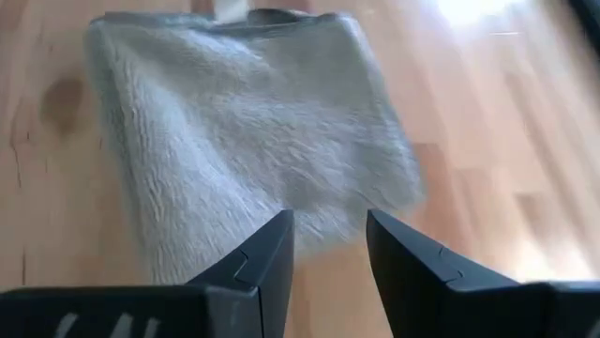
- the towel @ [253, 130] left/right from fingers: 0.041 m left
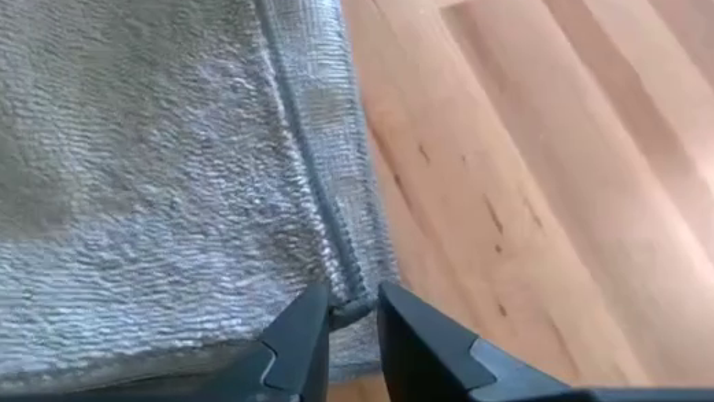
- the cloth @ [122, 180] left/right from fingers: 0.067 m left
